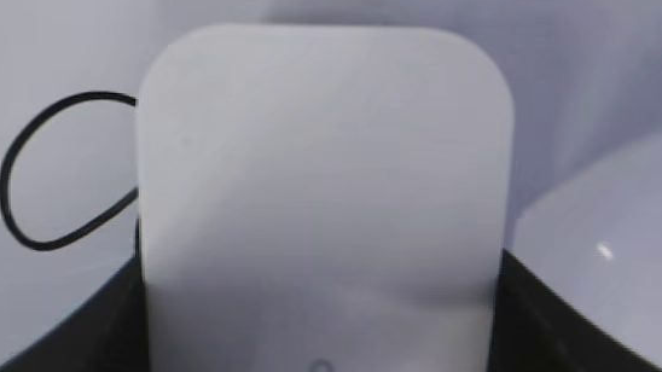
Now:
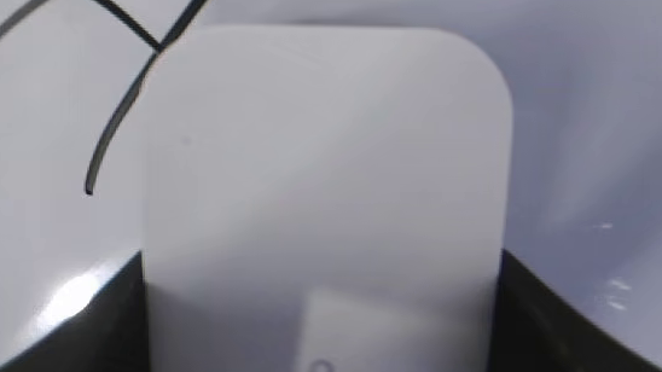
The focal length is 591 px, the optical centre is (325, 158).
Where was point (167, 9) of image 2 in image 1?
out of view
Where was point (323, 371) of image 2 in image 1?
moved
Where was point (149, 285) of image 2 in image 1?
on the gripper
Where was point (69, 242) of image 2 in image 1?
out of view
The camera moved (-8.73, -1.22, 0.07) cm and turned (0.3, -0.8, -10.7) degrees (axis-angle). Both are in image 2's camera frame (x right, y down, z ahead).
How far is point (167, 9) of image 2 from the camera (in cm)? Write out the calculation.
In image 1: out of view, so can't triangulate
Depth by eye ≈ 13.9 cm
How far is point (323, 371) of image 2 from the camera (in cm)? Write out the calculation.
In image 1: it moved, so can't triangulate
Depth by eye ≈ 10.4 cm
